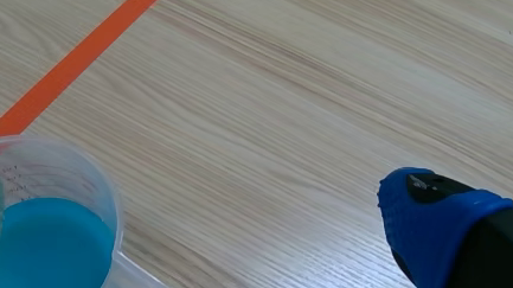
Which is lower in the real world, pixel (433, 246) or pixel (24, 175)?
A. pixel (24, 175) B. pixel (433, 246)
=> A
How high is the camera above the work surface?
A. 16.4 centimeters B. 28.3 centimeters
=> B
